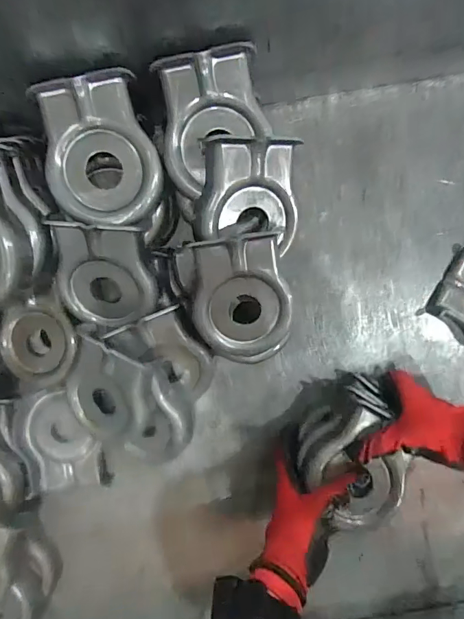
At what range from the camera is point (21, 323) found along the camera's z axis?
46.8cm

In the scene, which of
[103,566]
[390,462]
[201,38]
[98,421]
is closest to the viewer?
[201,38]

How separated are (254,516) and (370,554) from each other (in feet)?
0.519

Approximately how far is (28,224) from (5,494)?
0.290m

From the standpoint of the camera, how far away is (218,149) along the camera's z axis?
0.345 metres

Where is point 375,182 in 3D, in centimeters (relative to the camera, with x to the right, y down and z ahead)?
(16.5, -14.5, 47.3)

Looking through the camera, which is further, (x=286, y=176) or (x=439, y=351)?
(x=439, y=351)

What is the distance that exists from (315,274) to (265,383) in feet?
0.460

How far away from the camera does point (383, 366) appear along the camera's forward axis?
1.565 ft

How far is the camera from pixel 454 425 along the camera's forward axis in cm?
36.0

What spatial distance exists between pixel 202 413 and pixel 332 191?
29.8 centimetres

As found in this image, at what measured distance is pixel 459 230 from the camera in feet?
1.557

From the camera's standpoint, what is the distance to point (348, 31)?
45.6cm

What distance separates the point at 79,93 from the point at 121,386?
0.851ft

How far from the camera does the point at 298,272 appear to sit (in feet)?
1.559

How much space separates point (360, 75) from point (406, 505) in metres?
0.505

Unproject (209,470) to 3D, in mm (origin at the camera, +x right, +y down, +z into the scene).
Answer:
(-26, 192, 480)

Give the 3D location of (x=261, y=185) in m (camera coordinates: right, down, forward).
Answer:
(0.026, -0.109, 0.369)

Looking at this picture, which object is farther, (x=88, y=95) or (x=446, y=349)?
(x=446, y=349)

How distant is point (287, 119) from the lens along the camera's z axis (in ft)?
1.552

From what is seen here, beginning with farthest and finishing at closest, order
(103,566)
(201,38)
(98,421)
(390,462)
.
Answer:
1. (103,566)
2. (98,421)
3. (390,462)
4. (201,38)

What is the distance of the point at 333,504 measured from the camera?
0.365m

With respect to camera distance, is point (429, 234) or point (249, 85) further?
point (429, 234)
